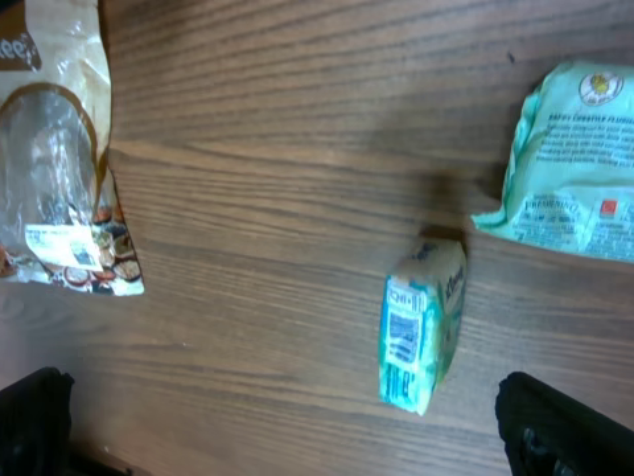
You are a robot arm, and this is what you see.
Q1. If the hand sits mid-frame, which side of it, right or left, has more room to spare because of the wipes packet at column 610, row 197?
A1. Left.

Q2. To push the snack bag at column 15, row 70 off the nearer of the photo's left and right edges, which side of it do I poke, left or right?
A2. Right.

